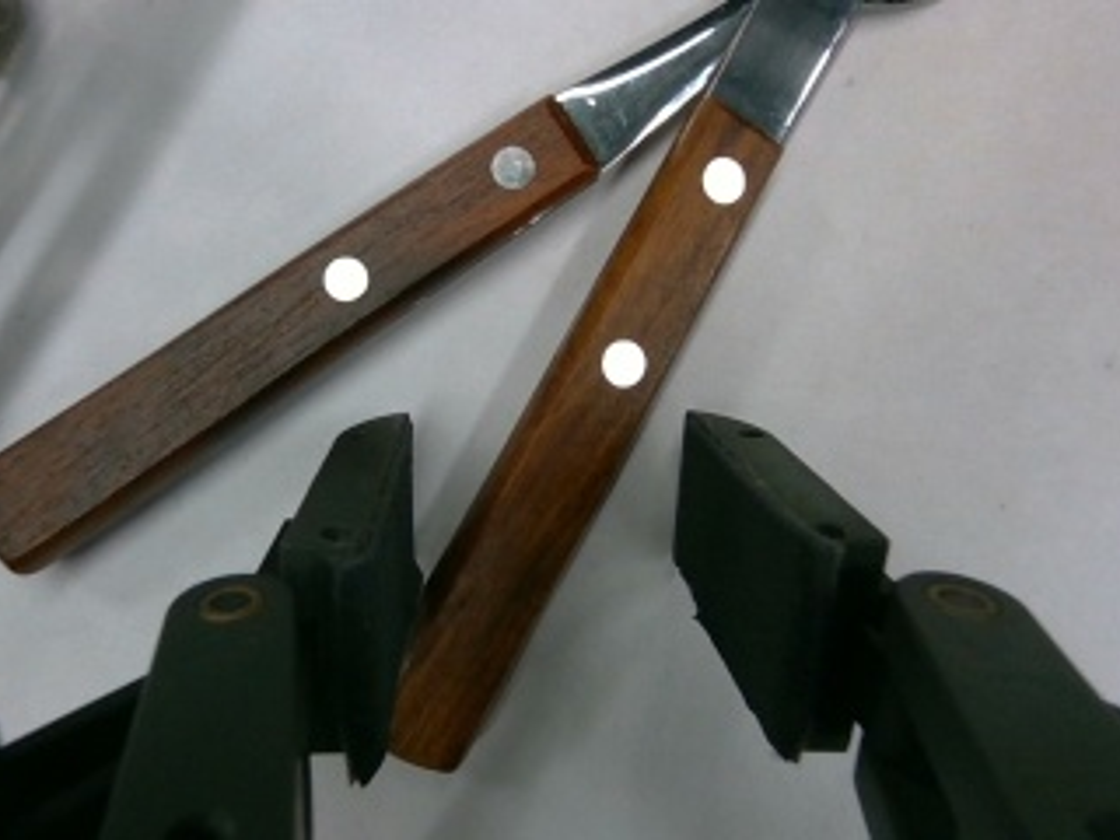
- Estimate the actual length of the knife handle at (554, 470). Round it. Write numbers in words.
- four inches
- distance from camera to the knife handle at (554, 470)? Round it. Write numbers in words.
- four inches
